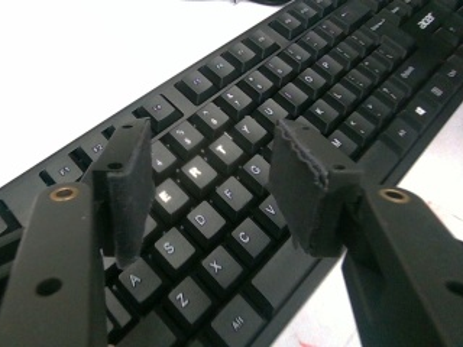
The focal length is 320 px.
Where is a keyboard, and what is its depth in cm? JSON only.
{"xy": [360, 68], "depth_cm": 19.5}
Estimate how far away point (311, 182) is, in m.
0.09
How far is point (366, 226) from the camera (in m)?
0.07
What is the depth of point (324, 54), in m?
0.20
